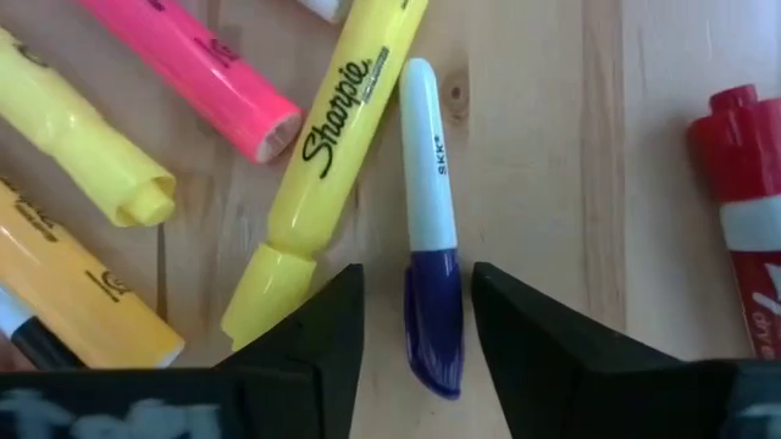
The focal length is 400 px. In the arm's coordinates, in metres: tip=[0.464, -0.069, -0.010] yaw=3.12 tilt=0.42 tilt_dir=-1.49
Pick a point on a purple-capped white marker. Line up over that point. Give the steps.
Purple-capped white marker: at (430, 293)
Where the gripper would land: (425, 285)
Gap right in the picture ≈ 0.000 m
Gap up in the picture ≈ 0.000 m
Picture right, in the arm's axes = (cos(yaw), sin(yaw)) = (cos(3.12), sin(3.12)) = (-1.000, 0.022)
Picture up, in the arm's axes = (-sin(yaw), cos(yaw)) = (-0.022, -1.000)
Move = gap right * picture right + gap up * picture up = 0.000 * (-1.000, 0.022) + 0.000 * (-0.022, -1.000) = (0.000, 0.000) m
Goal = tip + move = (0.464, -0.069) + (0.000, 0.000) = (0.464, -0.069) m
Length of the move = sqrt(0.000^2 + 0.000^2) = 0.000 m
Already lined up (within 0.02 m)? 0.000 < 0.02, so yes
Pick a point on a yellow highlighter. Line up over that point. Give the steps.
Yellow highlighter: at (323, 151)
Where the gripper would land: (425, 285)
Gap right in the picture ≈ -0.025 m
Gap up in the picture ≈ 0.032 m
Picture right, in the arm's axes = (cos(yaw), sin(yaw)) = (cos(3.12), sin(3.12)) = (-1.000, 0.022)
Picture up, in the arm's axes = (-sin(yaw), cos(yaw)) = (-0.022, -1.000)
Move = gap right * picture right + gap up * picture up = -0.025 * (-1.000, 0.022) + 0.032 * (-0.022, -1.000) = (0.024, -0.033) m
Goal = tip + move = (0.464, -0.069) + (0.024, -0.033) = (0.488, -0.102) m
Length of the move = sqrt(0.024^2 + (-0.033)^2) = 0.041 m
Already lined up (within 0.02 m)? 0.041 >= 0.02, so no
